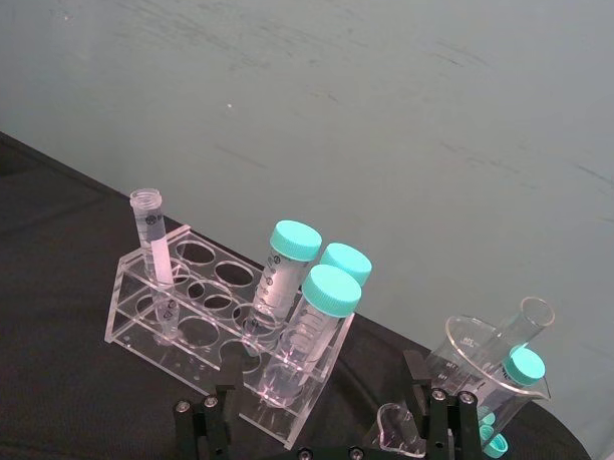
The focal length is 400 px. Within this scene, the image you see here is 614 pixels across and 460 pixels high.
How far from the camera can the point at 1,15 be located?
837 millimetres

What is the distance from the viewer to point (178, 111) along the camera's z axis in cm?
80.6

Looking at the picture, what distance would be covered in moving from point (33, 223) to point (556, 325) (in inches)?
31.96

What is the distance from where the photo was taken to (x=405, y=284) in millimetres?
788

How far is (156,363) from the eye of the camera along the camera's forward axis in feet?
0.937

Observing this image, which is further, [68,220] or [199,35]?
[199,35]

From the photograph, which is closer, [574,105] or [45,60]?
[574,105]

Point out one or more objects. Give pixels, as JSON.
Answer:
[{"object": "small glass beaker", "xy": [492, 374]}]

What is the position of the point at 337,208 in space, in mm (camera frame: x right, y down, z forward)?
(60, -41, 776)

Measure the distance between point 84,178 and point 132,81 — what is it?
433mm

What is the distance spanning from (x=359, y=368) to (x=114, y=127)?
2.547 feet

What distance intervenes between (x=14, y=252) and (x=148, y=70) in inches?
22.76

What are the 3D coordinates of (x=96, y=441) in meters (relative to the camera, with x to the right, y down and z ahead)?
(-0.125, 0.126, 0.232)

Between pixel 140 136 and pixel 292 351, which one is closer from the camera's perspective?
pixel 292 351

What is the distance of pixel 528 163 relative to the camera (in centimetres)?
63.8

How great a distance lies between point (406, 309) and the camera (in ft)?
2.653

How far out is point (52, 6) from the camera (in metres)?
0.799

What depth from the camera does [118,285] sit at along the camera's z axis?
26.3 centimetres
